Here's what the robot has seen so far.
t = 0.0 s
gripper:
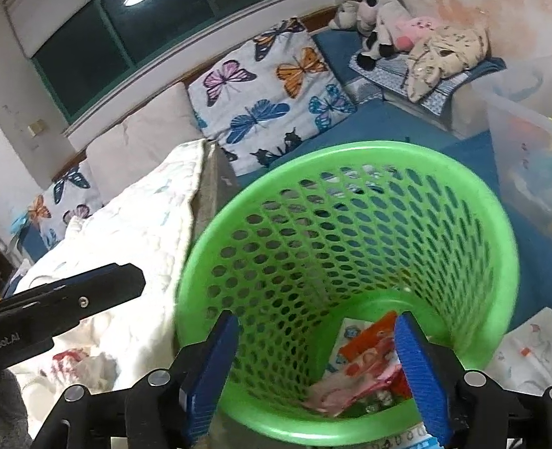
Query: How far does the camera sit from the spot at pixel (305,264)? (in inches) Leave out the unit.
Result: 15.2
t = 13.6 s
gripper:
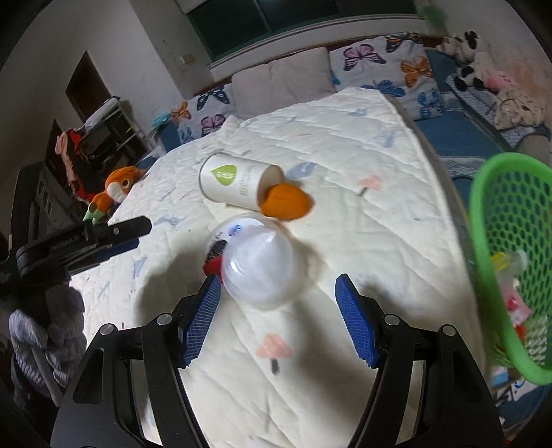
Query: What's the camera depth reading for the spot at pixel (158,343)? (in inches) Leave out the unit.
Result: 2.3
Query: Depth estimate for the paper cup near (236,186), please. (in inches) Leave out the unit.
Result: 8.6
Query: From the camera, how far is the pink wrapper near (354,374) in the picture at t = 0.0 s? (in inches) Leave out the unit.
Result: 10.7
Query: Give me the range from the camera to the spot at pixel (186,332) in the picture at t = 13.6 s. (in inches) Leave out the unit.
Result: 2.7
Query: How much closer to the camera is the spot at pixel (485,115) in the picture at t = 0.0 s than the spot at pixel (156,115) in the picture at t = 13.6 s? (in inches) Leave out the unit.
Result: 32.3
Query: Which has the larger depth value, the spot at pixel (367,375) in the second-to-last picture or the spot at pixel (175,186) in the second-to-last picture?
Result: spot at pixel (175,186) in the second-to-last picture
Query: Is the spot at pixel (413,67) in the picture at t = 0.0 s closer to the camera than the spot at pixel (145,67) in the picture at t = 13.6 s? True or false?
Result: true
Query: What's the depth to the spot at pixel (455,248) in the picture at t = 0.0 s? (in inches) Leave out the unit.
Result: 10.2
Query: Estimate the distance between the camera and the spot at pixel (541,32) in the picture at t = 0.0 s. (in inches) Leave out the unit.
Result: 16.3
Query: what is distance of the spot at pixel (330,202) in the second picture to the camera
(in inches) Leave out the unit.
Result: 8.5
